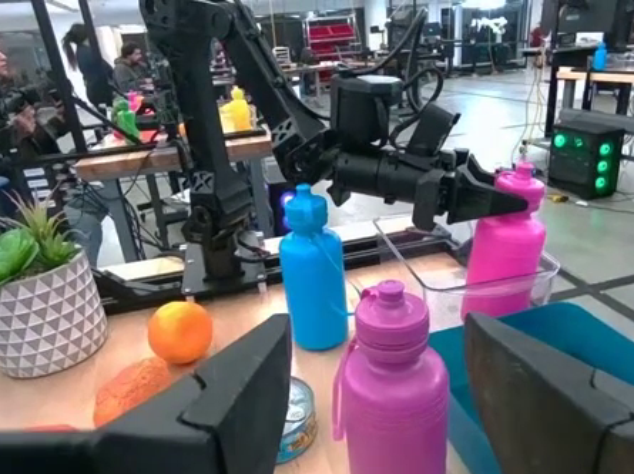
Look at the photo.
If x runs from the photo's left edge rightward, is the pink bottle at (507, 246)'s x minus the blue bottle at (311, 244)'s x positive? Yes.
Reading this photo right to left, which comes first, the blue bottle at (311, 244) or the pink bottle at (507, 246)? The pink bottle.
